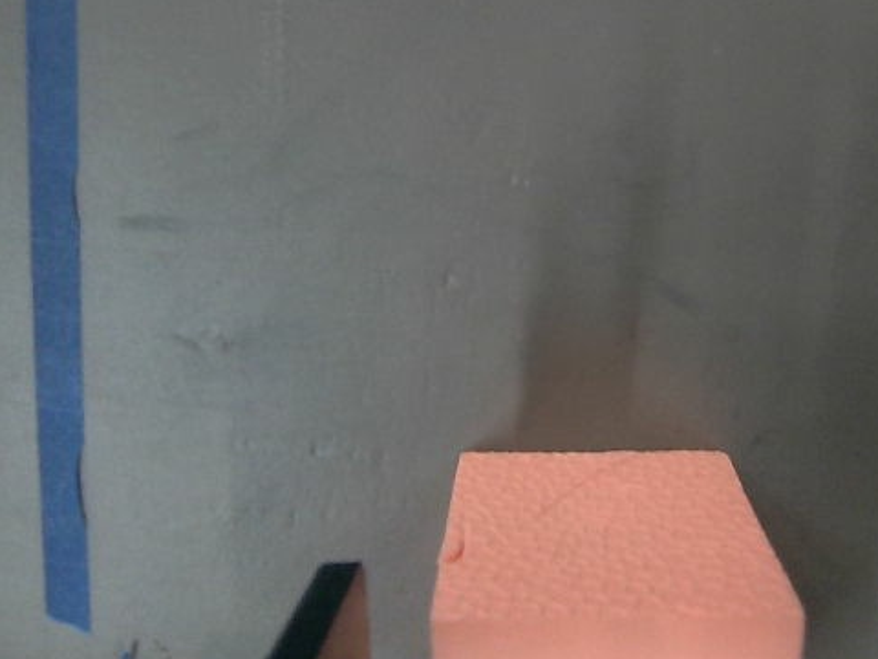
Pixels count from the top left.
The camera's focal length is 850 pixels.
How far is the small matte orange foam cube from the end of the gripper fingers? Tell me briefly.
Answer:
Close to 0.8 in.
